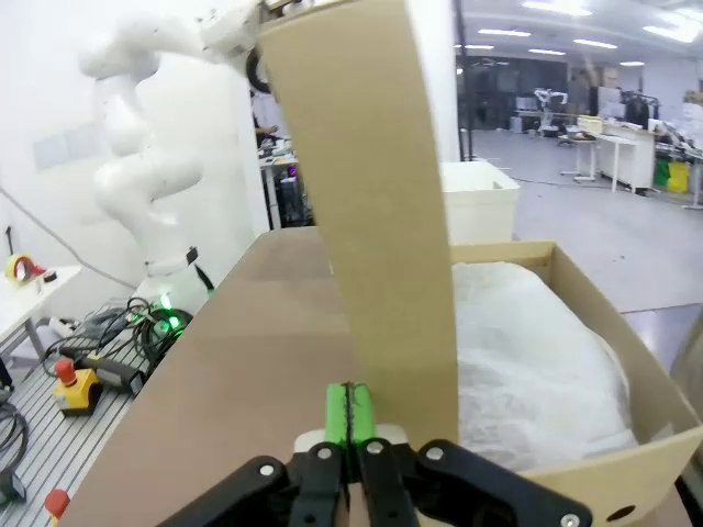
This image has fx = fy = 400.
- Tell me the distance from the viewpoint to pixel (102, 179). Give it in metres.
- 0.697 m
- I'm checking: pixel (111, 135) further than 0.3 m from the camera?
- Yes
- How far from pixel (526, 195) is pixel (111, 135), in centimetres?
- 444.6 cm
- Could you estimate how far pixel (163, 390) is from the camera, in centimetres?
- 46.4 cm
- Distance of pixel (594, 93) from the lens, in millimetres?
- 4516 mm
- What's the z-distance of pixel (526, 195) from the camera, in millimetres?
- 4290 mm
